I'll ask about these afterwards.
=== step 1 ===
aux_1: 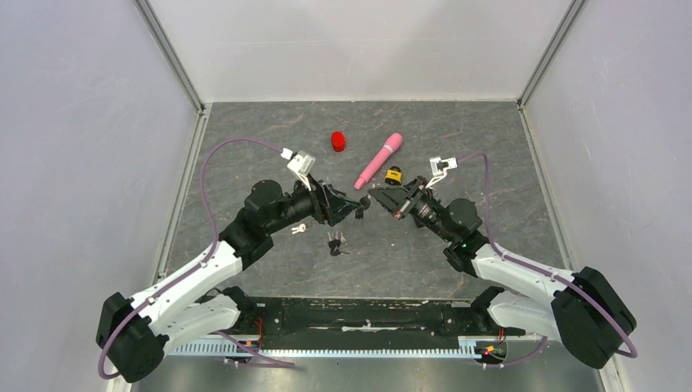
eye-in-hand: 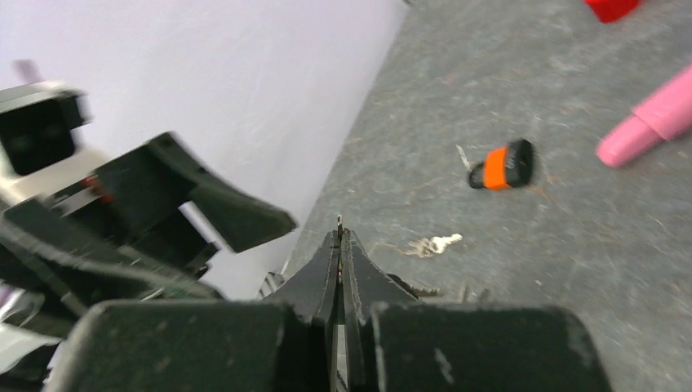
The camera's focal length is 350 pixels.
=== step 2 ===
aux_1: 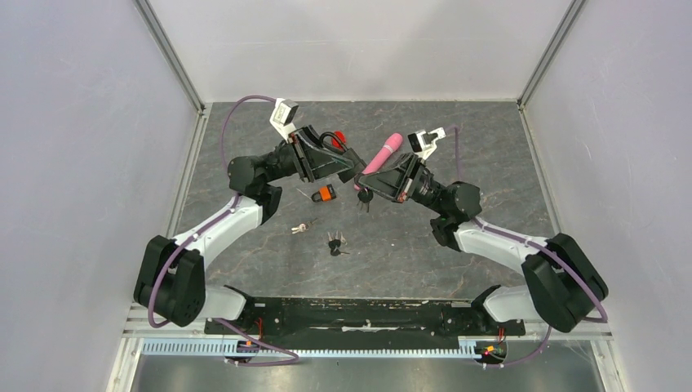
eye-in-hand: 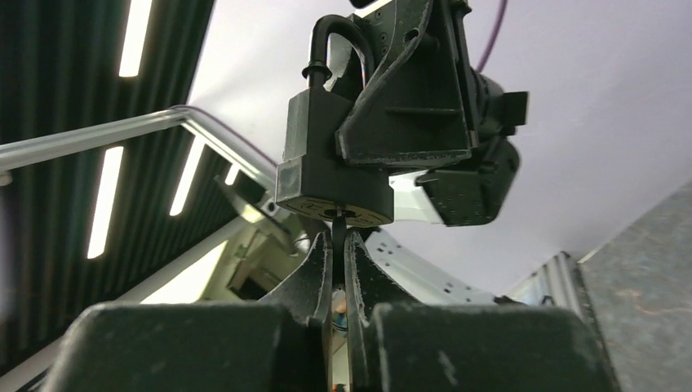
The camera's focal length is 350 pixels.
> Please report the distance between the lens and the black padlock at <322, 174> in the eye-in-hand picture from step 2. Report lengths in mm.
133 millimetres
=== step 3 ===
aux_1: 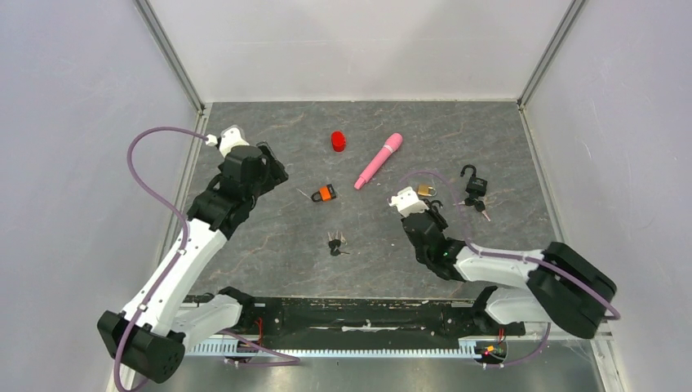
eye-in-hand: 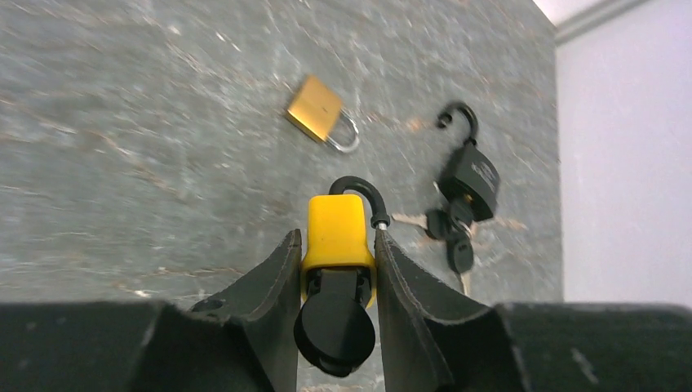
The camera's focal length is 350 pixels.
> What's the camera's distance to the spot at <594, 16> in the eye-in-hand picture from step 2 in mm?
552 millimetres
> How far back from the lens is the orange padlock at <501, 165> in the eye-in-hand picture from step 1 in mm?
346 millimetres
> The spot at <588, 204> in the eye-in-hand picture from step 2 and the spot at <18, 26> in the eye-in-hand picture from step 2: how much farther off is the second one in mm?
1136 millimetres
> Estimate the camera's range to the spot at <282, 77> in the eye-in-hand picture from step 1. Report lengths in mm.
749 millimetres
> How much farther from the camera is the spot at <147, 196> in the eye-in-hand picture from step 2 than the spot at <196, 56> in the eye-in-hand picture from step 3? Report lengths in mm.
3154 millimetres
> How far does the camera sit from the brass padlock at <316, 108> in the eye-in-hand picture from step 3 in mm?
232 millimetres
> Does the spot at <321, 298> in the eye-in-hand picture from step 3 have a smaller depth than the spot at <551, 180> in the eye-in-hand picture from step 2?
yes
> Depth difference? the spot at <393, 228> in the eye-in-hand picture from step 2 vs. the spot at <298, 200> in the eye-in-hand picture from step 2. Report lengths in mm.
693 millimetres
